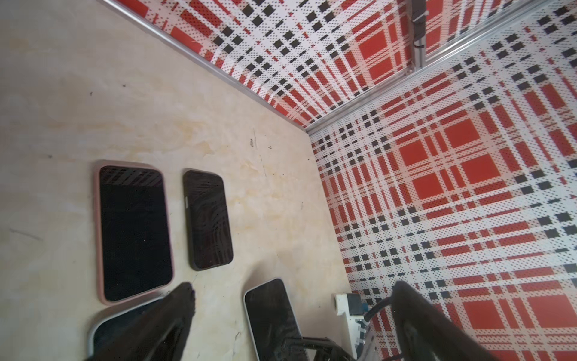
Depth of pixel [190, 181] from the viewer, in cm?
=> 32.9 cm
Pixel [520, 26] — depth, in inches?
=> 23.0 in
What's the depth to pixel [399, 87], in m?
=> 0.743 m
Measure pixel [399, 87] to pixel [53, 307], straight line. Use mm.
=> 928 mm
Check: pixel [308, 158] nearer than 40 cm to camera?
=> Nope
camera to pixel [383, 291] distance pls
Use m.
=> 0.709 m
